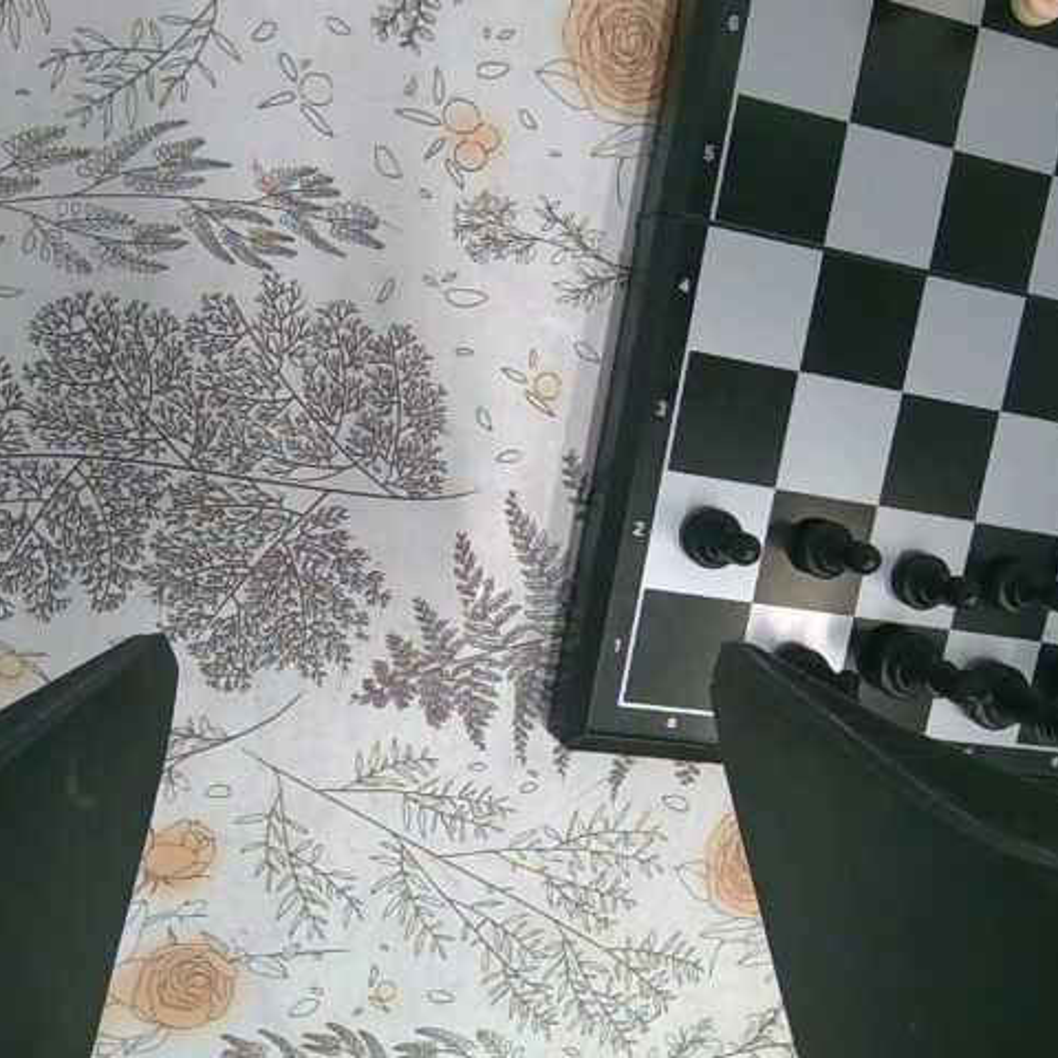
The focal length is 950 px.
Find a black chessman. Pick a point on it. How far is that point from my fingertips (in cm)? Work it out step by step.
Where the fingertips would meet: at (446, 659), depth ≈ 14.9 cm
Black chessman: at (719, 545), depth ≈ 24.3 cm
Forward = object depth − fingertip depth = 24.3 − 14.9 = 9.4 cm
Right of the fingertips ≈ 6.8 cm
Down from the fingertips ≈ -1.7 cm
Distance = √(forward² + right² + down²) = √(9.4² + 6.8² + (-1.7)²) = 11.7 cm
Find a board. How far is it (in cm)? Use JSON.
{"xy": [1003, 314], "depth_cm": 25.8}
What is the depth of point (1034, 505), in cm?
26.9
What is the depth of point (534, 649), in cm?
26.5
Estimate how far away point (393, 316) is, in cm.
24.4
